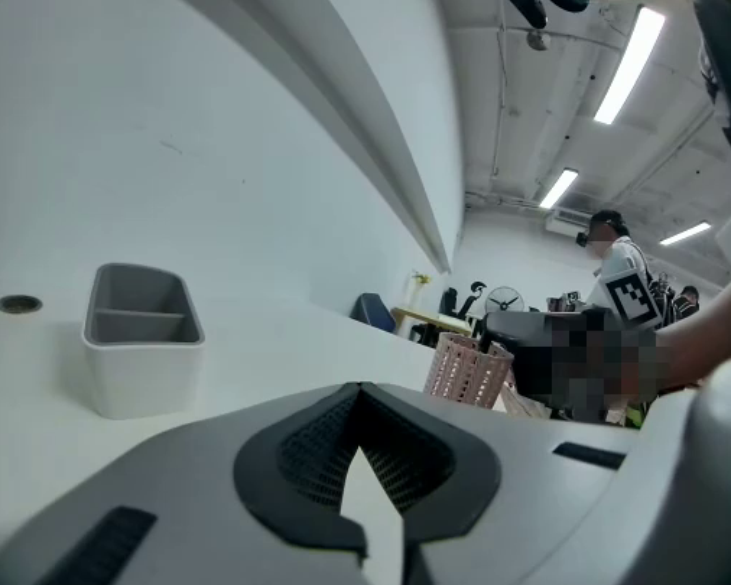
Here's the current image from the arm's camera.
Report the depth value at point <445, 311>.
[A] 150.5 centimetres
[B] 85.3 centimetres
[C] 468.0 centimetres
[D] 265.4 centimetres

C

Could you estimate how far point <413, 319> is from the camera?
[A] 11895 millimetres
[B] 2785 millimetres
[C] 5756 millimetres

B

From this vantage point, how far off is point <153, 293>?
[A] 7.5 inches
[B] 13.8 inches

A

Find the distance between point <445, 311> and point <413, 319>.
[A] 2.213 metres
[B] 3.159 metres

A

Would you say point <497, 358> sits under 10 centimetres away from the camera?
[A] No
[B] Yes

A

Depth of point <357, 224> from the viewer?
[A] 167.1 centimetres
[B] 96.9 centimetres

B

